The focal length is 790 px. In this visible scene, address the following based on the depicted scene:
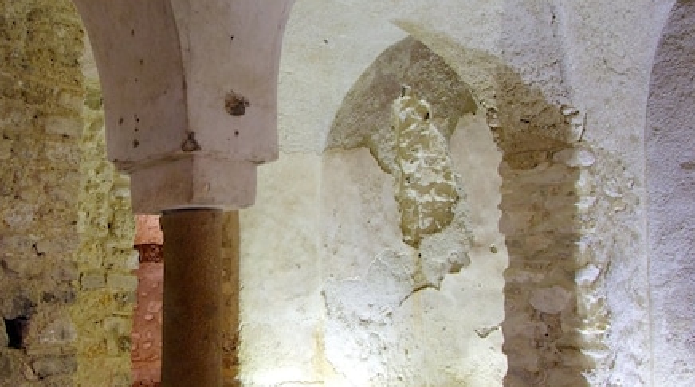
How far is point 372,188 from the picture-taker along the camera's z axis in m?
6.52

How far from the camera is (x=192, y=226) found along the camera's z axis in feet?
8.64

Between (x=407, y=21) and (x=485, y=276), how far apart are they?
1891 mm

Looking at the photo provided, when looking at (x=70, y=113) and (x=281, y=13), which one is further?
(x=70, y=113)

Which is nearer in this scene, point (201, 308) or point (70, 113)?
point (201, 308)

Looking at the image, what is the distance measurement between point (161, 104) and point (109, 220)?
366cm

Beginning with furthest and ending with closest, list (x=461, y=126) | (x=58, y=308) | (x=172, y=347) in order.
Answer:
1. (x=461, y=126)
2. (x=58, y=308)
3. (x=172, y=347)

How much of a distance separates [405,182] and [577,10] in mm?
2171

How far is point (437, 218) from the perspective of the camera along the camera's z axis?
5.98m

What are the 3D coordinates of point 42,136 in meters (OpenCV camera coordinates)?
(-1.73, -0.33, 4.28)

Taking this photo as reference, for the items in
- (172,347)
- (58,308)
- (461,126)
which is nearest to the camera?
(172,347)

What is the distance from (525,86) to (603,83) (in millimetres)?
397

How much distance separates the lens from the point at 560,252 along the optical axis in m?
4.39

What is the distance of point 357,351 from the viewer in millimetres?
6467

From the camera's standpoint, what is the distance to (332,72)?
6.58m

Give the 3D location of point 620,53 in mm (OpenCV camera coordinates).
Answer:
(1411, -723, 4651)

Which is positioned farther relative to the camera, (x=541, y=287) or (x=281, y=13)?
(x=541, y=287)

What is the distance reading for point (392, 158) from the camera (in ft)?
21.0

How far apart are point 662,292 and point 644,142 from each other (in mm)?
839

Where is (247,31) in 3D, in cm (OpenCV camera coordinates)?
(-36, -56, 279)

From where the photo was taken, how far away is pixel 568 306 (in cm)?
431

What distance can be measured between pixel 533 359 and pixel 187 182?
258 centimetres

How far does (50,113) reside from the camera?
4326mm
